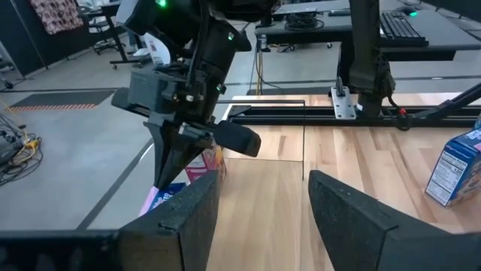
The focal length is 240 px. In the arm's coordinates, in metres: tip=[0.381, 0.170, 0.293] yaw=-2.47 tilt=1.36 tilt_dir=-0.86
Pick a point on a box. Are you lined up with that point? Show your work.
Box: at (455, 184)
Spot straight below the gripper: below the picture
Gap right in the picture ~ 0.288 m
Gap up in the picture ~ 0.200 m
Picture right, in the arm's axes = (cos(yaw), sin(yaw)) = (cos(-2.47), sin(-2.47)) = (-0.783, -0.622)
Picture up, in the arm's axes = (-sin(yaw), cos(yaw)) = (0.622, -0.783)
Move = gap right * picture right + gap up * picture up = 0.288 * (-0.783, -0.622) + 0.200 * (0.622, -0.783) = (-0.101, -0.336) m
Goal = tip + move = (0.381, 0.170) + (-0.101, -0.336) = (0.280, -0.166) m
Distance to move = sqrt((-0.101)**2 + (-0.336)**2) = 0.351 m
Lined up (within 0.02 m)? 0.351 >= 0.02, so no
